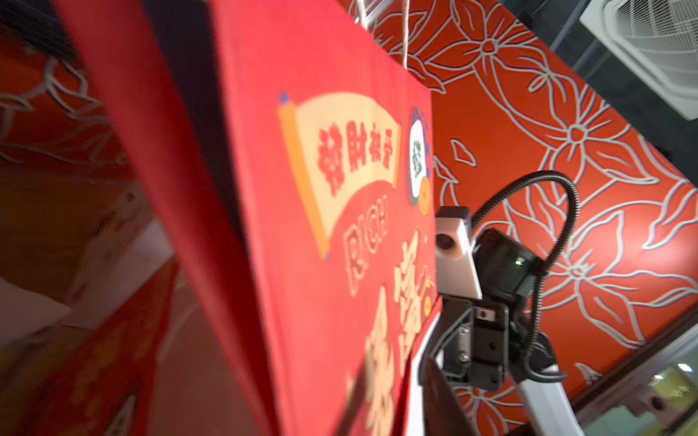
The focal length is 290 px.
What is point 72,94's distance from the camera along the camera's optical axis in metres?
0.53

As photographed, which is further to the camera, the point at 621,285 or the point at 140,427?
the point at 621,285

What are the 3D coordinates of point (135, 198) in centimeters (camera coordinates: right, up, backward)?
(-35.0, 3.1, -51.9)

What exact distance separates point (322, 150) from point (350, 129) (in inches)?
0.67

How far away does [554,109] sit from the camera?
2.130 feet

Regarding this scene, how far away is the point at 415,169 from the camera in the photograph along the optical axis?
0.477ft

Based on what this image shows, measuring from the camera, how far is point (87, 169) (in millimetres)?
652

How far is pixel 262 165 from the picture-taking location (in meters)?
0.05

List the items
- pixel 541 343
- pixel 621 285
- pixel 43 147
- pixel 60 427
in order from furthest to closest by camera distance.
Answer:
pixel 621 285
pixel 43 147
pixel 541 343
pixel 60 427

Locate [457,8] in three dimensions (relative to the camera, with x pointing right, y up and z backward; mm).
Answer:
(286, 513, -724)

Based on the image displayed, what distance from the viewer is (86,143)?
61.2 cm

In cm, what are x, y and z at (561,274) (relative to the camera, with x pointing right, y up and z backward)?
(49.7, -12.3, -64.5)

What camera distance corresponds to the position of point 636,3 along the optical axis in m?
1.46

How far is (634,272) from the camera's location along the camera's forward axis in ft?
1.96

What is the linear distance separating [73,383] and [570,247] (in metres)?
0.85

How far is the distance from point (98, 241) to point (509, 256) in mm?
620

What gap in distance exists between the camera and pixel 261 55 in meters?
0.04

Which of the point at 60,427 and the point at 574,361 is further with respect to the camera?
the point at 574,361

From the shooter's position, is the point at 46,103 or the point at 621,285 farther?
the point at 621,285

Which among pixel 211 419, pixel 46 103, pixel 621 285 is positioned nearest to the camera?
pixel 211 419

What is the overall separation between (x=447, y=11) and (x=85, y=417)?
3.071 feet

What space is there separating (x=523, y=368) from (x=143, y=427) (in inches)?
13.52

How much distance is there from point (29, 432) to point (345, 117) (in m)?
0.45
